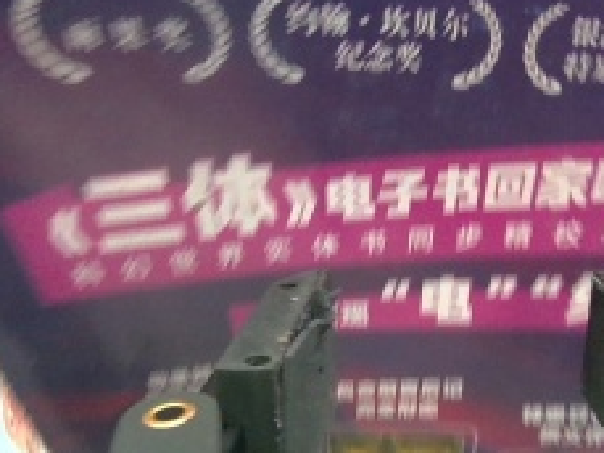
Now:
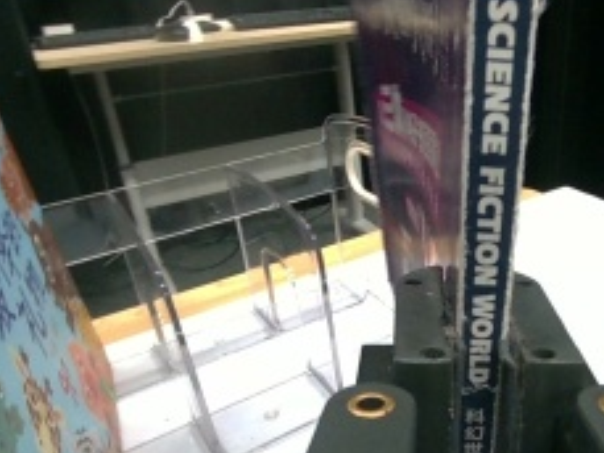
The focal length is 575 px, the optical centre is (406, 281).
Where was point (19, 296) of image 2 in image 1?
out of view
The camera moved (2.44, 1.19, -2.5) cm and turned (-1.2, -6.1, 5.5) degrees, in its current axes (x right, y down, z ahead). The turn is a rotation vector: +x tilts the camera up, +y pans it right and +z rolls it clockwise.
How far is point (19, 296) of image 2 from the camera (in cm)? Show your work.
Match in image 1: out of view, so can't triangulate
Depth by eye ≈ 25.2 cm
